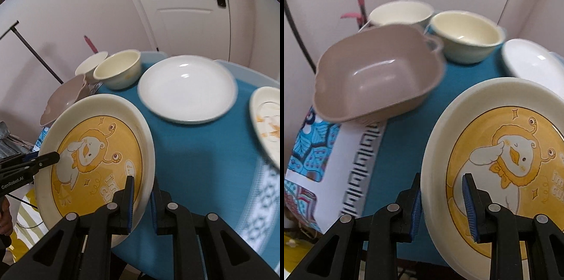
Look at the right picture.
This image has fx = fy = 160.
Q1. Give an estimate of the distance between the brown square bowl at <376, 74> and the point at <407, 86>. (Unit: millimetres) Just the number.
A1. 60

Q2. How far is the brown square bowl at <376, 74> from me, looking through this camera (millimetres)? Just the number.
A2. 235

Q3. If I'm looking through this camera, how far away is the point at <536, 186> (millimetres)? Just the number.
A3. 117

